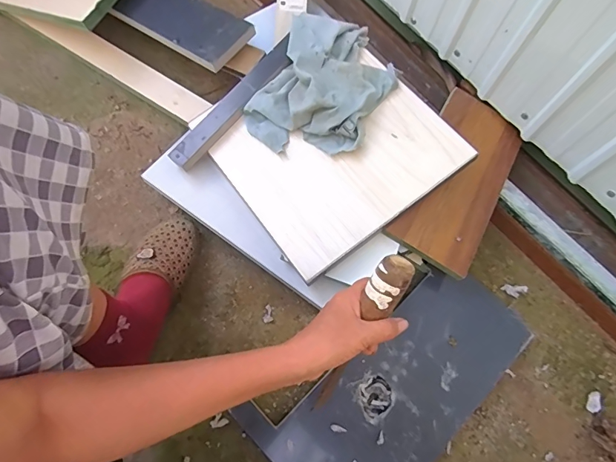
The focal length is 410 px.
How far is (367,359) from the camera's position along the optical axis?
56.0 centimetres

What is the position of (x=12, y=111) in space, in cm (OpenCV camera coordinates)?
(-21.6, -8.7, 30.2)

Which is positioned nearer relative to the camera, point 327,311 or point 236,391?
point 236,391

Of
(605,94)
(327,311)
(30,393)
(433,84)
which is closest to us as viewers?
(30,393)

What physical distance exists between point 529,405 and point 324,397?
30.4 centimetres

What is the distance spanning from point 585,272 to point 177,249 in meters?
0.580

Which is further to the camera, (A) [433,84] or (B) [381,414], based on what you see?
(A) [433,84]

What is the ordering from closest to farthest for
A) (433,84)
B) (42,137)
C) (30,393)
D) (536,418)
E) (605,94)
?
1. (30,393)
2. (42,137)
3. (605,94)
4. (536,418)
5. (433,84)

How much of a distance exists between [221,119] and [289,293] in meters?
0.269

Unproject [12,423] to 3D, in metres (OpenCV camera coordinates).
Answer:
(-0.190, 0.124, 0.266)

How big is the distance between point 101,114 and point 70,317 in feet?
1.456

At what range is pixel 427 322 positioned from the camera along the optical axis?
0.582m

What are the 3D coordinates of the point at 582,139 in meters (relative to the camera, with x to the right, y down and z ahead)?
(0.367, -0.123, 0.554)

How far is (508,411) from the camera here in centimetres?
56.9

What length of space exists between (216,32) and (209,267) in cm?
36.2

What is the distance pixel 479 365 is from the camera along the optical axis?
0.565 meters

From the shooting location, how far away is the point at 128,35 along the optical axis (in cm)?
66.2

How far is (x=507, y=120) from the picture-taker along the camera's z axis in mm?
636

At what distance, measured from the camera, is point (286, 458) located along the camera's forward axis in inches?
20.61

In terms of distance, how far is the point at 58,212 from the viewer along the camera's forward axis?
1.178ft

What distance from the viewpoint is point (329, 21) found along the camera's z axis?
0.639 metres

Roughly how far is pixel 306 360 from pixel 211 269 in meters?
0.286

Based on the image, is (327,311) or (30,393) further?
(327,311)
